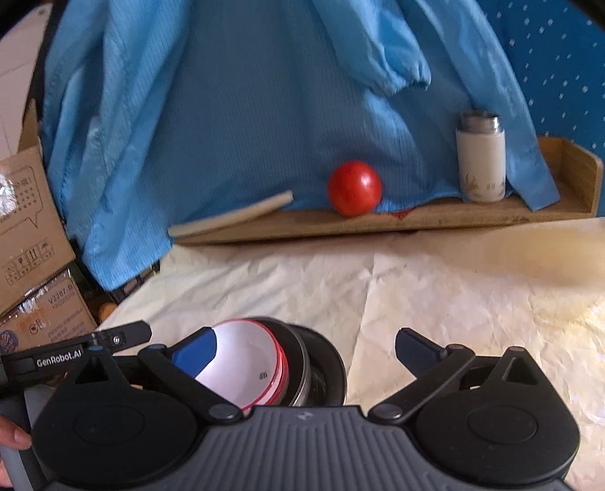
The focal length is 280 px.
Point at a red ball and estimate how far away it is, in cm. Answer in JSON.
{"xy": [354, 189], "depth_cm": 33.4}
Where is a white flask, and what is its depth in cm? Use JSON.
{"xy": [480, 162], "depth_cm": 27.8}
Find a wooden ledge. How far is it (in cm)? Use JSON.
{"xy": [454, 219], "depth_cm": 30.5}
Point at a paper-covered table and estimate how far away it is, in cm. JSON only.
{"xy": [435, 302], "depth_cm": 29.1}
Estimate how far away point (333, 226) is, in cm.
36.8
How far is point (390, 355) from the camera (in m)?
0.26
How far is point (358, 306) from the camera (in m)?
0.32
